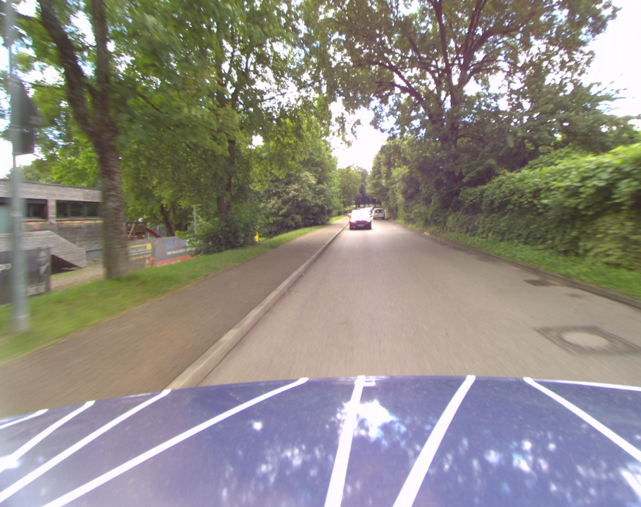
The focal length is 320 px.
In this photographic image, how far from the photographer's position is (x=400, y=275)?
27.3 feet

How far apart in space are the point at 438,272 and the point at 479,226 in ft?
19.1

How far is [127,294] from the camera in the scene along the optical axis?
653 centimetres

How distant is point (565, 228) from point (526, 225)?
1934mm

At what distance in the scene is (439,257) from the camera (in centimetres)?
1075

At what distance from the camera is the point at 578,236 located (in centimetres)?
644

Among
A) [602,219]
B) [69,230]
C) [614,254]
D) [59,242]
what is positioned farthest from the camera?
[69,230]

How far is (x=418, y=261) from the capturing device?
1029 centimetres

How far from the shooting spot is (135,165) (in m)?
11.9

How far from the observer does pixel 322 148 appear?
100ft

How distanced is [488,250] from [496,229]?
4.30ft

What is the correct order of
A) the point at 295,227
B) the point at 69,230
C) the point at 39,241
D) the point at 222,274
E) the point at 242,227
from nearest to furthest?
1. the point at 222,274
2. the point at 242,227
3. the point at 39,241
4. the point at 69,230
5. the point at 295,227

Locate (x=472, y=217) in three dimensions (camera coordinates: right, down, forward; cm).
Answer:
(688, -158, 1368)

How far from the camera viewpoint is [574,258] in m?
6.69

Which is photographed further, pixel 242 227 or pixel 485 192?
pixel 242 227

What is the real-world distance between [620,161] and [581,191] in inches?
33.4

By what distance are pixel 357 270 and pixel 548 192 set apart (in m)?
5.44

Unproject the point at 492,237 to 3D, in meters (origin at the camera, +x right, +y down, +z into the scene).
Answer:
(6.35, -0.59, 11.21)

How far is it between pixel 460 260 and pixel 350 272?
3.67 metres

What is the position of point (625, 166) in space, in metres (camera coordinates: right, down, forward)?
(5.49, -1.52, 5.01)

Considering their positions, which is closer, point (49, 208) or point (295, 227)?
point (49, 208)

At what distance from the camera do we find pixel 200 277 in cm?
825

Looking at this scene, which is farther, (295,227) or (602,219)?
(295,227)
